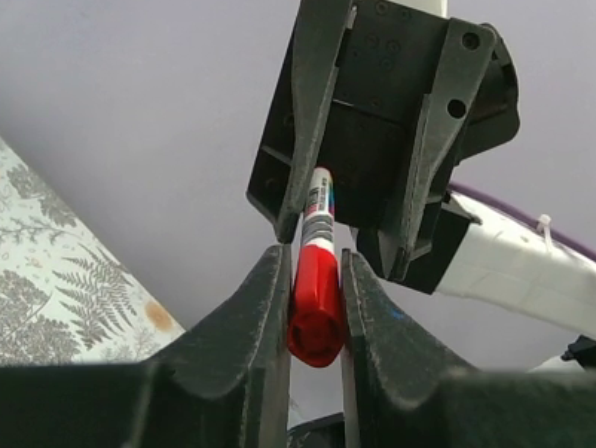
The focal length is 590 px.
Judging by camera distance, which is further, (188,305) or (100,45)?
(188,305)

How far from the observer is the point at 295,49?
23.2 cm

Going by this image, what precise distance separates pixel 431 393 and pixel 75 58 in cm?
71.9

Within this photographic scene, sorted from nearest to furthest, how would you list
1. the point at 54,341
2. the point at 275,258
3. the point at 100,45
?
the point at 275,258, the point at 54,341, the point at 100,45

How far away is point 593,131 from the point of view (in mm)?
658

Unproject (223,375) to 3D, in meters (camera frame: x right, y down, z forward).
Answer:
(-0.009, 0.019, 0.073)

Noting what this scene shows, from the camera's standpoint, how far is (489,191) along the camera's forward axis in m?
0.69

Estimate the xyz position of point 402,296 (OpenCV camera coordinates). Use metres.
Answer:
(0.131, 0.091, 0.734)

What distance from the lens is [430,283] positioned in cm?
36.5

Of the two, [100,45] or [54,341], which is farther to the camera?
[100,45]

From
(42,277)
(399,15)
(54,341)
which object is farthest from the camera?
(42,277)

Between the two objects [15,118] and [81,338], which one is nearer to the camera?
[81,338]

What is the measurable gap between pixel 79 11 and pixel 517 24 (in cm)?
49.8

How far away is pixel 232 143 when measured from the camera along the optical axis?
2.268 feet

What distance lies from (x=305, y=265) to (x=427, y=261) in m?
0.23

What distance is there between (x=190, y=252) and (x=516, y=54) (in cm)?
45.0

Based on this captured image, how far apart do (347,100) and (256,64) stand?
434 millimetres

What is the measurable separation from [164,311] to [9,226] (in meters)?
0.20

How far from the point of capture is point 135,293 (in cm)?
66.7

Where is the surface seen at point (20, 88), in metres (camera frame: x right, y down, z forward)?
(-0.327, -0.159, 0.688)

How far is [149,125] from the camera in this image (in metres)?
0.69

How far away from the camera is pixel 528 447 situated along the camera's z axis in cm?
3.1

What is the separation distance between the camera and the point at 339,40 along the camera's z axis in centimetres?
23.5
